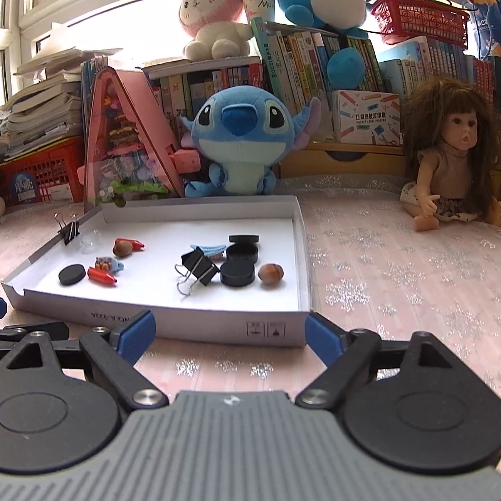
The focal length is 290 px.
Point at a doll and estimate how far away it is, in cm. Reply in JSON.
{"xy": [456, 153], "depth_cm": 32.2}
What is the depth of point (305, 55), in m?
0.44
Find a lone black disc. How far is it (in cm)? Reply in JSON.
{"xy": [72, 274], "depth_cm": 28.4}
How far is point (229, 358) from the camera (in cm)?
19.2
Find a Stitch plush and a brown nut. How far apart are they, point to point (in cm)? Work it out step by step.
Stitch plush: at (240, 135), depth ≈ 35.8 cm
Brown nut: at (270, 273), depth ≈ 25.6 cm
Gap across the image ≈ 17.2 cm
Depth gap = 35.8 - 25.6 = 10.2 cm
Straight-line distance = sqrt(gap across the image^2 + depth gap^2) = sqrt(17.2^2 + 10.2^2) = 20.0 cm
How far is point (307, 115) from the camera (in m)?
0.41
